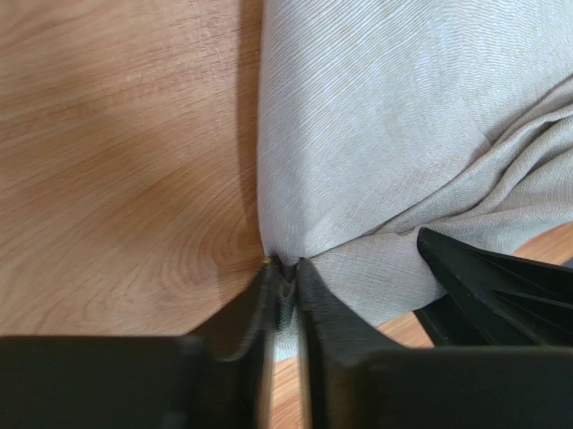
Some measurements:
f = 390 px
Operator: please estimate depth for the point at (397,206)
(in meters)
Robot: Somewhere near 0.168m.
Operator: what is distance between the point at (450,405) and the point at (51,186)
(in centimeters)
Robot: Around 10.6cm.
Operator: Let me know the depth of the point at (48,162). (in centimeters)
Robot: 9.9cm.
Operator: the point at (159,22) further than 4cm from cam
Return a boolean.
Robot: True
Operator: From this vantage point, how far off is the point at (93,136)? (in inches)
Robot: The depth is 4.0in.
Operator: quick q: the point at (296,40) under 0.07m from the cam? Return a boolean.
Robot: False
